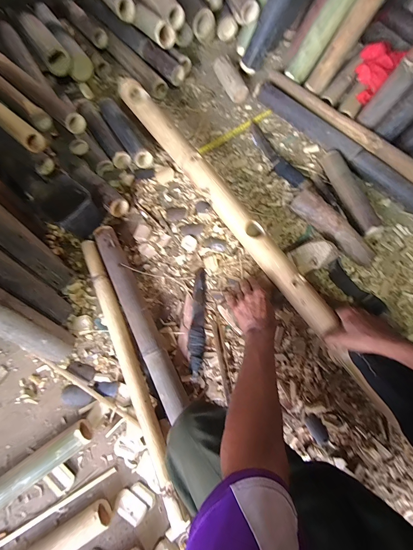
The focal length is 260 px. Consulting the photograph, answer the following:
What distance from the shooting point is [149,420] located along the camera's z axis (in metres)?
0.566

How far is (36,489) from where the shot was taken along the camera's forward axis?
56.7cm

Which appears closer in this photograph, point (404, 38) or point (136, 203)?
point (136, 203)

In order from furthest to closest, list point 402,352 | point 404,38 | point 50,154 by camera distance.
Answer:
point 404,38 → point 50,154 → point 402,352

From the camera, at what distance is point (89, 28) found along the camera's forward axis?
86.5 cm

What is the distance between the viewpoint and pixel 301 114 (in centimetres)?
79.5

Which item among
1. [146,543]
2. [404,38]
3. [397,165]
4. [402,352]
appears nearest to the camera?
[402,352]

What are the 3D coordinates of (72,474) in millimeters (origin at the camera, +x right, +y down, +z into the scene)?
(-295, 438, 579)

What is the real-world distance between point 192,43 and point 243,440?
3.868 feet

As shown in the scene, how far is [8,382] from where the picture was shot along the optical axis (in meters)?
0.635

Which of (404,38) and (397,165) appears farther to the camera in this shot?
(404,38)

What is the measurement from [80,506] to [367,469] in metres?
0.620

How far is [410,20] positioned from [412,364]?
1153 millimetres

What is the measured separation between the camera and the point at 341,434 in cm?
58.8

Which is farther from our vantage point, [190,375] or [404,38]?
[404,38]

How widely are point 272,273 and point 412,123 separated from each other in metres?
0.577

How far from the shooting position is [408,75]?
664 mm

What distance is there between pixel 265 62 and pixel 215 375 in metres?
1.025

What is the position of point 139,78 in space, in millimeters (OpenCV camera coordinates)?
(-219, -648, 867)

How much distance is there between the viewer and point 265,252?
612 millimetres

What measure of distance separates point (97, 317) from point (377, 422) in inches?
27.85

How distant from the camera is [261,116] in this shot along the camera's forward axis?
85.4cm

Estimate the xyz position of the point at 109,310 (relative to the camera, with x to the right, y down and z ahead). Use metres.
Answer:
(-0.237, 0.088, 0.643)
